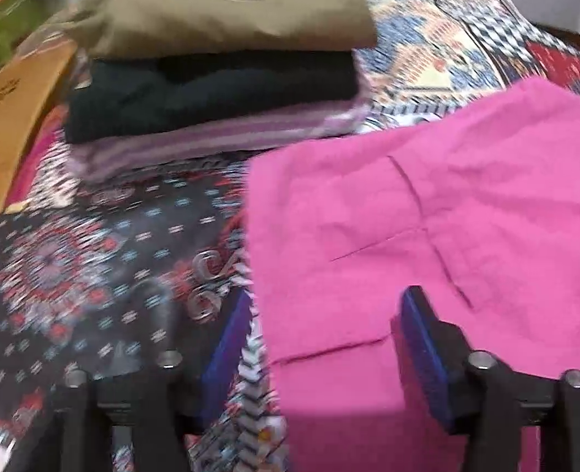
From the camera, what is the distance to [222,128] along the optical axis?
0.842ft

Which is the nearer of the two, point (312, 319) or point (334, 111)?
point (312, 319)

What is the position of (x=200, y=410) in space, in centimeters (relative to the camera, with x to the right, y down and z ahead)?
(-2.1, 4.0, 6.8)

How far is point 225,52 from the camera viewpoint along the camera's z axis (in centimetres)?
21.6

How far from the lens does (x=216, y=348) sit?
3.47 inches

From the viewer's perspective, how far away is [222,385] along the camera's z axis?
0.281 feet

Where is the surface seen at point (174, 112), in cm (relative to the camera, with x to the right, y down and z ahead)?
(-8.7, -8.8, 22.6)

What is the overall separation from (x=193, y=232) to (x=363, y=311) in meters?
0.129

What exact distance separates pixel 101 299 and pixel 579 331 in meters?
0.266

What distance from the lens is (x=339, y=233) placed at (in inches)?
6.59

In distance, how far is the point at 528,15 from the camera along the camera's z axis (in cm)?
133.4

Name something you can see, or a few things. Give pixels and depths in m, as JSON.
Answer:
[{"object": "folded bright-pink cotton pants", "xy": [434, 229], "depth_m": 0.159}]

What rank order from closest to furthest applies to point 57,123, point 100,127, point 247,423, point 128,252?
point 247,423, point 128,252, point 100,127, point 57,123

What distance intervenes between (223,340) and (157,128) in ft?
0.641

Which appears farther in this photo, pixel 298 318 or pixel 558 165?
pixel 558 165

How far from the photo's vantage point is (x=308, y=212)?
0.584ft

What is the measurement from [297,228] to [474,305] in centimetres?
9.5

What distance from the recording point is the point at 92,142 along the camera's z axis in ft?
0.815
